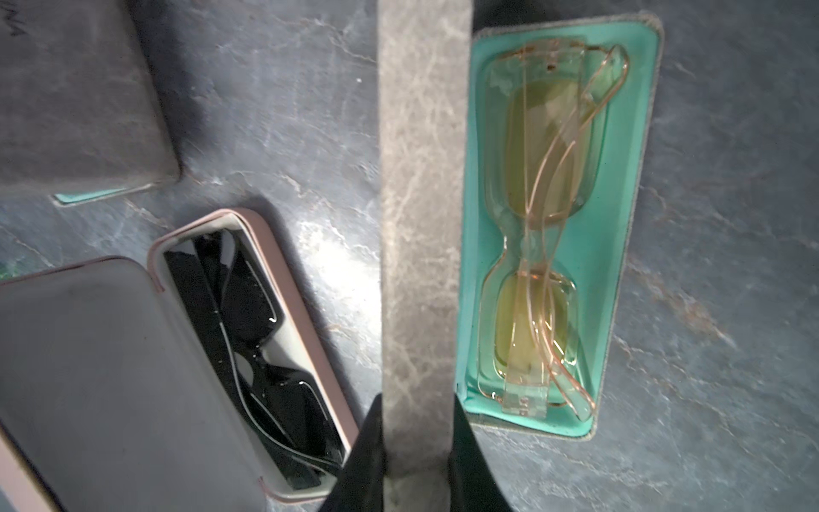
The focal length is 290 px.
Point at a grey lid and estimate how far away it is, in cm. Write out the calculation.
Location: (424, 200)
Endpoints: (381, 254), (460, 256)
Size in the image = √((460 − 381)² + (256 − 254)²) = 79 px
True size ≈ 1.6 cm
Distance = focal length × true size ÷ size in the image = 290 × 1.6 ÷ 79 = 5.9 cm
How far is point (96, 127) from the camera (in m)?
0.110
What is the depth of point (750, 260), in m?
0.125
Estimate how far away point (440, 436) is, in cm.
6.4
